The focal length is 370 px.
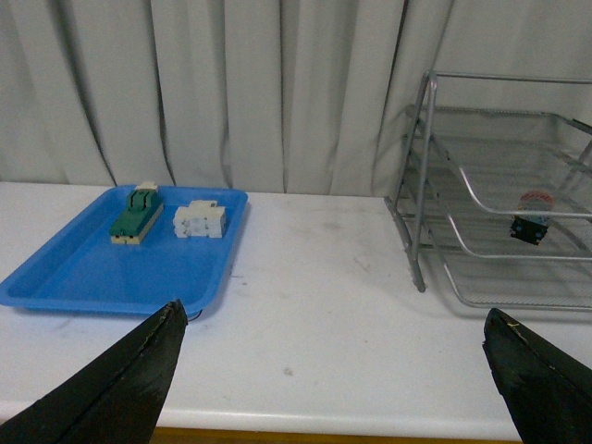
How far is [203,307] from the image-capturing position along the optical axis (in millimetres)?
424

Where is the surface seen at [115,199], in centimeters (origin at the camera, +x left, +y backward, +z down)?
(33.7, -68.5, -5.2)

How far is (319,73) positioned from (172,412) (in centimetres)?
53.1

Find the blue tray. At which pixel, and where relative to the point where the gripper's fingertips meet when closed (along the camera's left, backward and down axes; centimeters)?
[84,272], offset (31.0, -42.2, 4.3)

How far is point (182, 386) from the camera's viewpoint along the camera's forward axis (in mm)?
372

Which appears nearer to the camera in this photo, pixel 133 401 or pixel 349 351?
pixel 133 401

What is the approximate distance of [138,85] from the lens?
634 millimetres

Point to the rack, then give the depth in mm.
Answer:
(418, 223), 528 mm

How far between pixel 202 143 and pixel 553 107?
2.046ft

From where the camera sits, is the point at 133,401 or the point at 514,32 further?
the point at 514,32

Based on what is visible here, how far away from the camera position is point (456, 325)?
45.7cm

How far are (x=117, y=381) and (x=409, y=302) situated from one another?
0.46 meters

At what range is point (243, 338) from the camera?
0.43 m

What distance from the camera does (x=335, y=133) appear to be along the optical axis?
678 millimetres

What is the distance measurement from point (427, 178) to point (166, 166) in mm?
491

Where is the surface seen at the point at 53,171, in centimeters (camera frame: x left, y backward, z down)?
(49.5, -74.7, -11.4)

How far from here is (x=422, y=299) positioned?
1.623ft

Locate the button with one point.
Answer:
[532,217]

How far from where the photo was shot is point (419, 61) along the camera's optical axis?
586 millimetres

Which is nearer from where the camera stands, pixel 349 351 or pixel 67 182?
pixel 349 351
